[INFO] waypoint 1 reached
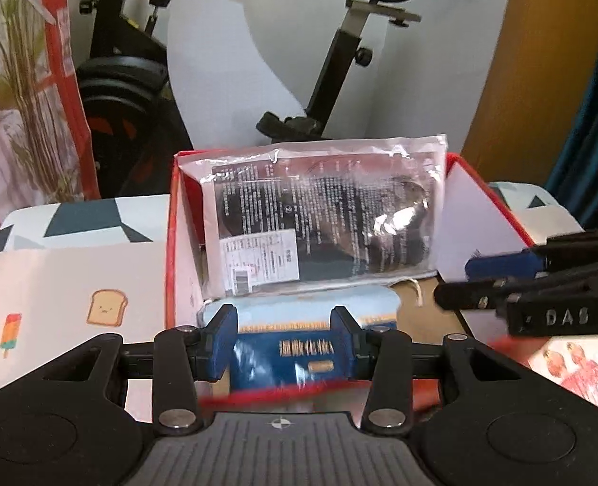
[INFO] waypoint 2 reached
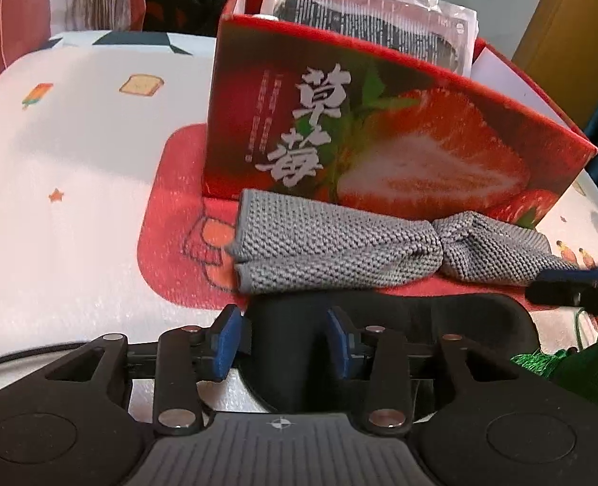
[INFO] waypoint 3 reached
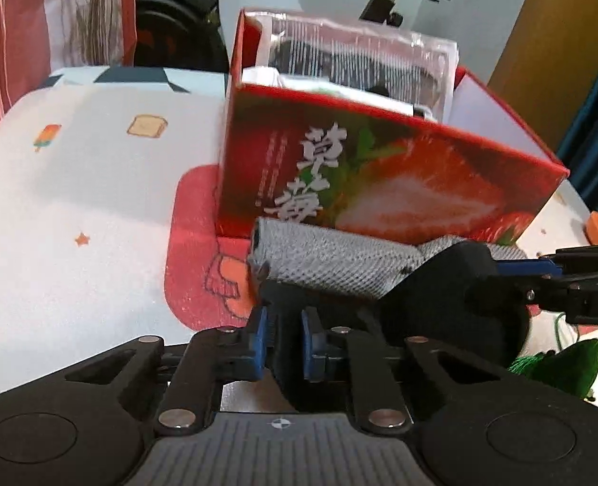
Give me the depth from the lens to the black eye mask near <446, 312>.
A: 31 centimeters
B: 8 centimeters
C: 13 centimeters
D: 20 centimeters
D
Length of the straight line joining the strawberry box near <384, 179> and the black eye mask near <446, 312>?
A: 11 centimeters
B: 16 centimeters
A
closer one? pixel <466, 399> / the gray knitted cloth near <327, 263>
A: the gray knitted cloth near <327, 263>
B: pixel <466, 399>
B
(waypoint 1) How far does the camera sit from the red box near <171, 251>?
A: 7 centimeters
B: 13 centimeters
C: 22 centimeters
C
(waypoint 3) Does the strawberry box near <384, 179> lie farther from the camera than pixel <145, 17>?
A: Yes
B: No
B
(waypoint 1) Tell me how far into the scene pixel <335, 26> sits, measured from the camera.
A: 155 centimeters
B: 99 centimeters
B
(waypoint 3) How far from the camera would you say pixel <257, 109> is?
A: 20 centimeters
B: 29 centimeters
A
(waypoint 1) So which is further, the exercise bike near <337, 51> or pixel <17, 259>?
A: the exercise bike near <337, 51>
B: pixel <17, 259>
A
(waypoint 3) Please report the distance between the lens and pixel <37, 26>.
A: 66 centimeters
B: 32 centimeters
B
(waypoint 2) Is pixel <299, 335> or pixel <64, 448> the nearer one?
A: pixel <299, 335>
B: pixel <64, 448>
B
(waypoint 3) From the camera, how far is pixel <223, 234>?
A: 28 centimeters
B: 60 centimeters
A
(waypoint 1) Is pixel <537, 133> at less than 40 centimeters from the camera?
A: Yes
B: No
B
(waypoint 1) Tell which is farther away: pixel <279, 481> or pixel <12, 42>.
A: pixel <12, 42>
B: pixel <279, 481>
A
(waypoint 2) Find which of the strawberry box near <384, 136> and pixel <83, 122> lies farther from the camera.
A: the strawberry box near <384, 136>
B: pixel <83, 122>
B
